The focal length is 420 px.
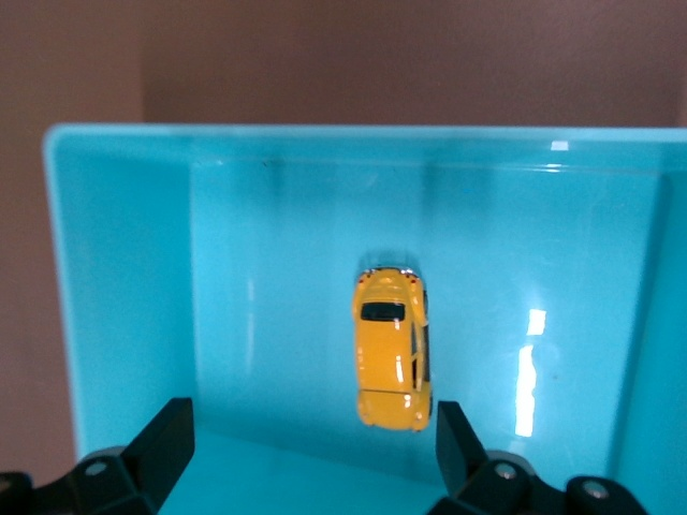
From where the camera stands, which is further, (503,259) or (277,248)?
(277,248)

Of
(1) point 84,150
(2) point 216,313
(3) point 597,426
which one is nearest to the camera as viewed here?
(1) point 84,150

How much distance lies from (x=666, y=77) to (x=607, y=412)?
0.188 metres

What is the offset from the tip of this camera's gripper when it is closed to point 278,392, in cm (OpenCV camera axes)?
(-4.0, 4.0, 14.7)

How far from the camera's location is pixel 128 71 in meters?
0.298

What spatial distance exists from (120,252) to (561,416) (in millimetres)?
287

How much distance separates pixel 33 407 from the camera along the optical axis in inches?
15.65

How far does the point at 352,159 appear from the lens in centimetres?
25.9

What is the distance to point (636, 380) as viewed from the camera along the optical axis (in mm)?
235

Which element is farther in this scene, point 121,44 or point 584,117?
point 121,44

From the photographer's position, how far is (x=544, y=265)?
0.241m

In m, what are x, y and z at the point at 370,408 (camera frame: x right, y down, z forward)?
(0.016, 0.094, 0.261)

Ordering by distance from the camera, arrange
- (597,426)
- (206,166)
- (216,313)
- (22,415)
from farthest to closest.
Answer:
(22,415) > (216,313) > (206,166) > (597,426)

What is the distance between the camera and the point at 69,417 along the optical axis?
385 millimetres

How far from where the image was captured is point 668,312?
0.691 feet

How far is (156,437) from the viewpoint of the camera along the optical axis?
0.398 ft

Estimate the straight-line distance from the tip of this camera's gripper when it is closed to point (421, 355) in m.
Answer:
0.103

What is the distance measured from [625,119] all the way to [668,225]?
0.061 metres

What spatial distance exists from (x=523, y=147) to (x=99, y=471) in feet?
0.622

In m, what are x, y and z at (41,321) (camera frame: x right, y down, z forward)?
(-0.276, 0.056, 0.373)

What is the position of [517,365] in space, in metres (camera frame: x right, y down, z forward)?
(0.107, 0.066, 0.257)

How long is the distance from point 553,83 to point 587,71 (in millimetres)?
17

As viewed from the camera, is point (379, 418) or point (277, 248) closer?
point (379, 418)

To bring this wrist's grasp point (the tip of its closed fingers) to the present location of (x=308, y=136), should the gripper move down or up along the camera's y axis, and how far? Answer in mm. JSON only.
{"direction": "up", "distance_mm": 116}

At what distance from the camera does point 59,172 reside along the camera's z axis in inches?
8.11

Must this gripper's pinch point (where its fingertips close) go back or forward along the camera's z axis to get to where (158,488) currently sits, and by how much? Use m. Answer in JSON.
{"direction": "back", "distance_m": 0.043}

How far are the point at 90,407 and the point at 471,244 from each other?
246 mm
